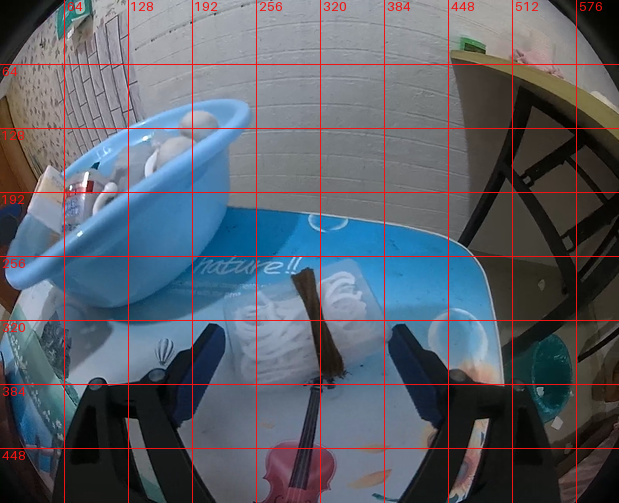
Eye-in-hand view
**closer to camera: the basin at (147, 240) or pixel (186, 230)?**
basin at (147, 240)

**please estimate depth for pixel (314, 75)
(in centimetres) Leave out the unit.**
44.5

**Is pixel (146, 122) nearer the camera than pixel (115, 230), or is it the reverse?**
pixel (115, 230)

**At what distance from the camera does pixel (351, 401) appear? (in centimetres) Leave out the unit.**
11.1

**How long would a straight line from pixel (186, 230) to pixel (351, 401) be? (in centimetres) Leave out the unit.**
14.0

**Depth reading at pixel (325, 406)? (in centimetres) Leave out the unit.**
10.9

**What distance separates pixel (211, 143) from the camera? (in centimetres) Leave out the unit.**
9.9

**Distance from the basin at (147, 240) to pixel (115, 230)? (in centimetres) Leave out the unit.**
3.7

